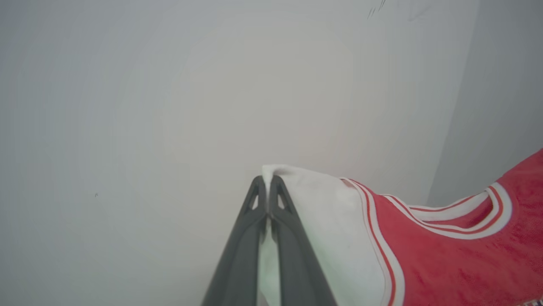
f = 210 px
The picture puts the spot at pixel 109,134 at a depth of 30.3 cm.
